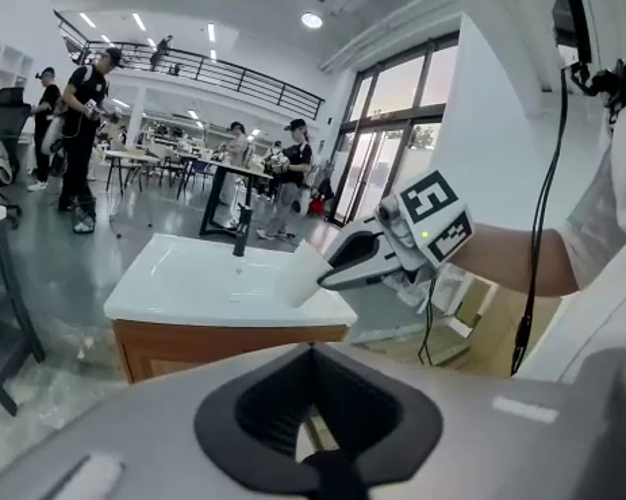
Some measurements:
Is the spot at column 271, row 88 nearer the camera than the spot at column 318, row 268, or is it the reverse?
The spot at column 318, row 268.

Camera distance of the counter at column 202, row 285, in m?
0.48 m.

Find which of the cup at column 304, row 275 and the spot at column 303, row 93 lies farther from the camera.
The spot at column 303, row 93.

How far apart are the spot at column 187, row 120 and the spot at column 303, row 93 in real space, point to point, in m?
3.09 m.

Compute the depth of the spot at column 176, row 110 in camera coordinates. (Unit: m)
3.87 m.

